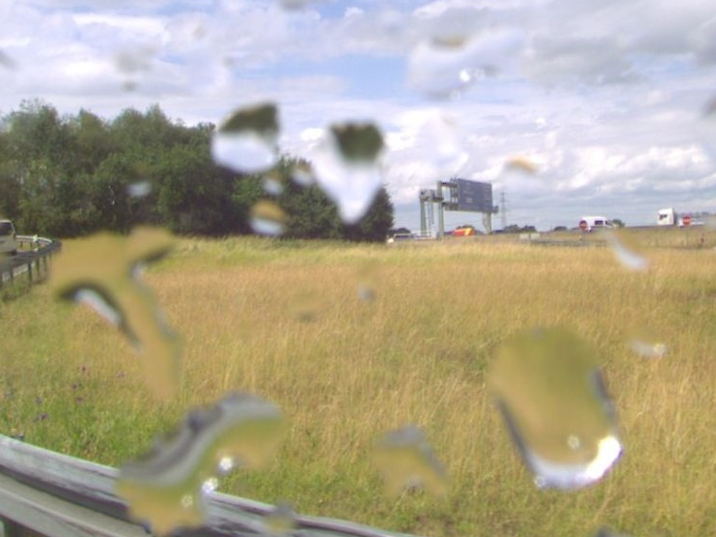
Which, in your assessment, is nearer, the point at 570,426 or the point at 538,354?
the point at 570,426

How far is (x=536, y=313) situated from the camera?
66.9ft

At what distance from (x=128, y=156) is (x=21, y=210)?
9.45m

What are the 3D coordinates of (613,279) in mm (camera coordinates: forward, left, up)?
(26033, -7065, -305)

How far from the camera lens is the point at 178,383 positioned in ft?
33.8

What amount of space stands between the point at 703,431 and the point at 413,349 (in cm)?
653

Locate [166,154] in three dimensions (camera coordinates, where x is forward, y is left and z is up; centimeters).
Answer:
(7536, 1542, 883)

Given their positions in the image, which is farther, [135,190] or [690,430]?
[135,190]

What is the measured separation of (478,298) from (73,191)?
59261mm

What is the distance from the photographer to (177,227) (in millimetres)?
73766

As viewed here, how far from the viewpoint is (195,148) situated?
75.5 meters

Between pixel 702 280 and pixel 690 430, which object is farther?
pixel 702 280

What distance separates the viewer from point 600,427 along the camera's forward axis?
29.9ft

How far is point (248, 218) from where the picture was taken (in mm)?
78111

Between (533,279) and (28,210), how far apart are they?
56862 millimetres

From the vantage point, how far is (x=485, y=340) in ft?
54.0

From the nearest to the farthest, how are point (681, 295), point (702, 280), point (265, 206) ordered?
point (681, 295), point (702, 280), point (265, 206)

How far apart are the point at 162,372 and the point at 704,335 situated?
38.5 feet

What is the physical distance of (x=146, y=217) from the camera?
78070 millimetres

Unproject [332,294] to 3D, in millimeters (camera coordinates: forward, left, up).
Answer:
(22522, 605, -600)

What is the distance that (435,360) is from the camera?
1371 cm

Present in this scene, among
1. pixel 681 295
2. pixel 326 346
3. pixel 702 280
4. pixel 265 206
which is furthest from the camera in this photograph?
pixel 265 206

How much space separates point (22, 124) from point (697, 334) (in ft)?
234
